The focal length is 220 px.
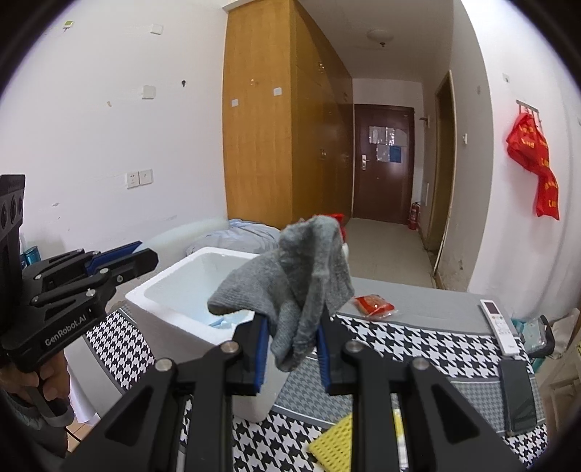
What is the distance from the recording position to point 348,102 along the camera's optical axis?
2.829 meters

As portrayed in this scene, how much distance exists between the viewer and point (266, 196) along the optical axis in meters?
1.569

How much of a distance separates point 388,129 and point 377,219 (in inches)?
62.35

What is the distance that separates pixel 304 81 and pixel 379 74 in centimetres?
236.3

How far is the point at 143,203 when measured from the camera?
1054mm

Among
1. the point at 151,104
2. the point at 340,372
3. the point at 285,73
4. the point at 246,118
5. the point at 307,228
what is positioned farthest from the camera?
the point at 246,118

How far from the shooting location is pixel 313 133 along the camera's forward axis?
5.435ft

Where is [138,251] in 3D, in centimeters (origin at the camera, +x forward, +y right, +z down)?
(14.4, -11.8, 0.3)

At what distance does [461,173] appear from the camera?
1.319 meters

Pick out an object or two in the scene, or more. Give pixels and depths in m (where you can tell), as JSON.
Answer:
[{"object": "black-and-white houndstooth cover", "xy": [381, 345], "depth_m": 0.342}, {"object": "foam box", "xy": [159, 291], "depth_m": 0.252}, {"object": "red packet", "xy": [373, 304], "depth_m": 0.416}, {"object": "grey knitted cloth", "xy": [304, 264], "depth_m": 0.097}, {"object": "dark phone", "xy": [517, 395]}, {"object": "white remote", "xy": [499, 327]}]

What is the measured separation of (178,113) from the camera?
1106 mm

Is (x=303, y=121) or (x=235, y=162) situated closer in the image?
(x=303, y=121)

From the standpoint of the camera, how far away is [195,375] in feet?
0.217

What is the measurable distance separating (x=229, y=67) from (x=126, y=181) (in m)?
1.180

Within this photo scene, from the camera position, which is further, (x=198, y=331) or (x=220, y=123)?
(x=220, y=123)

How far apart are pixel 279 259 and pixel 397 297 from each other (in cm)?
45.8

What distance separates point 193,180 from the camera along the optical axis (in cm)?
137.3

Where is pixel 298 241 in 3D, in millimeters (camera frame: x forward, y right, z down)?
(97, 3, -2)
